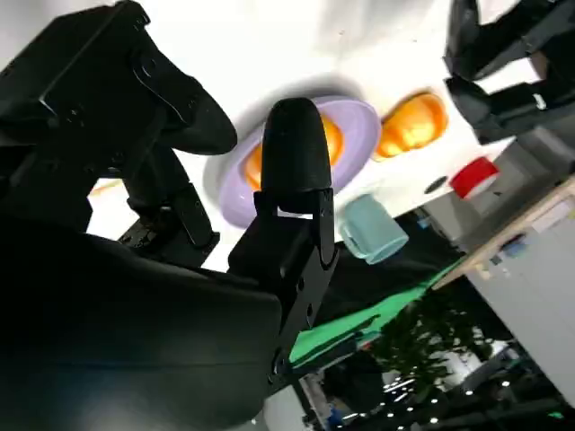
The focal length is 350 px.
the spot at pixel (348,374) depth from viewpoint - 9.7 ft
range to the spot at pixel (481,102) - 0.7 ft
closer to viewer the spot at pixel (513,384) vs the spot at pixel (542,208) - the spot at pixel (542,208)
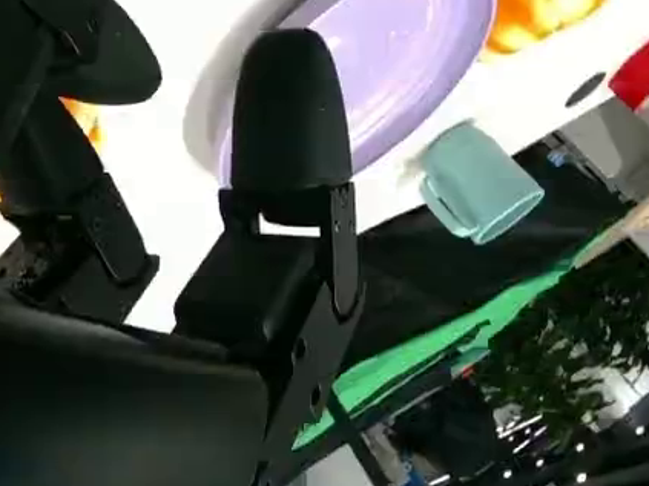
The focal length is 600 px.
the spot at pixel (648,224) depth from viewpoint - 8.0 ft
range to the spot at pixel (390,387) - 4.0 ft
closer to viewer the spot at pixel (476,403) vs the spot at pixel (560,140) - the spot at pixel (560,140)
